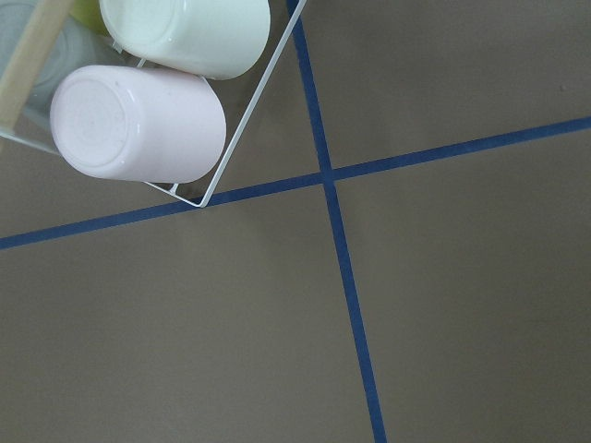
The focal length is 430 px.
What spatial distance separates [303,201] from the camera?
0.372 metres

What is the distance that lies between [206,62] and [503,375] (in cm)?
33.6

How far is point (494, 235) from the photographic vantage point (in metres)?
0.361

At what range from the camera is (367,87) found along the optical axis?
1.209ft

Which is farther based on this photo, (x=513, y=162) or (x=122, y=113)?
(x=513, y=162)

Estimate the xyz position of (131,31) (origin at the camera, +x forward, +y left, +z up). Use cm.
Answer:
(22.8, 8.7, 10.2)

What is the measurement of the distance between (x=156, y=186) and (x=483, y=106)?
0.286 m

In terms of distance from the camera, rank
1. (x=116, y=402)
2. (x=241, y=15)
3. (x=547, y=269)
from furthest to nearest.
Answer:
(x=116, y=402) > (x=547, y=269) > (x=241, y=15)

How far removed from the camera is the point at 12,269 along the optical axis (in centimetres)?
38.9

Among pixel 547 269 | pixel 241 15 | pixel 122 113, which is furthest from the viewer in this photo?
pixel 547 269

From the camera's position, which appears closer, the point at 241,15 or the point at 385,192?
the point at 241,15

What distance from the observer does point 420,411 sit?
1.197 ft

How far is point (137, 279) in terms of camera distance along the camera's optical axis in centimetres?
38.1

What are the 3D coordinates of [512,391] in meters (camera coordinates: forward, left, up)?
(0.360, -0.181, -0.141)

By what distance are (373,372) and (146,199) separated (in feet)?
0.816

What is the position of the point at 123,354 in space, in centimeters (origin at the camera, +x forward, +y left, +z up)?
(38.2, 15.4, -11.7)

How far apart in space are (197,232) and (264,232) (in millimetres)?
60

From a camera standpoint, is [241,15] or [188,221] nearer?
[241,15]

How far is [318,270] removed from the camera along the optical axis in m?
0.371

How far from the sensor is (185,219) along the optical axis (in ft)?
1.242

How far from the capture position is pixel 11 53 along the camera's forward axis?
21.2cm

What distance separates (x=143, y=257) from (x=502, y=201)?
31.3cm

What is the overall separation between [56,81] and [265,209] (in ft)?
0.612
